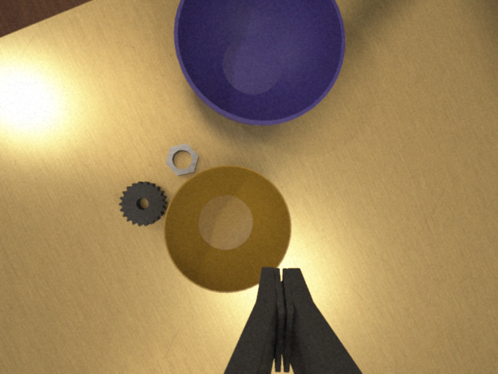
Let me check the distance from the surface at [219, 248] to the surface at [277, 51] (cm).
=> 19 centimetres.
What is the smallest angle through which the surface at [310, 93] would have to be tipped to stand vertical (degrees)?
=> 25 degrees.
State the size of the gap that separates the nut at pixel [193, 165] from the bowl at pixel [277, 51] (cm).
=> 4 centimetres.
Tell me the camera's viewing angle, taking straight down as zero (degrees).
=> 7 degrees.
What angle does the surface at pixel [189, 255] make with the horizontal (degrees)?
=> 60 degrees.
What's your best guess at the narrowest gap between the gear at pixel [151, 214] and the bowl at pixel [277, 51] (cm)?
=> 8 centimetres.
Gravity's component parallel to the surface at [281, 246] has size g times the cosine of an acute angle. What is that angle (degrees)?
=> 10 degrees.
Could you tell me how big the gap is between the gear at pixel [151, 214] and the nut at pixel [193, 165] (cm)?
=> 2 centimetres.
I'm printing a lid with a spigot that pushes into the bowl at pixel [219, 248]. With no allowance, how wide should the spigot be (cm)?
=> 10 centimetres.
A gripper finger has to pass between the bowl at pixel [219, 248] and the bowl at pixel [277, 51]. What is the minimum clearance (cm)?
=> 3 centimetres.
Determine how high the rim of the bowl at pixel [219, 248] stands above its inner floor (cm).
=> 5 centimetres.
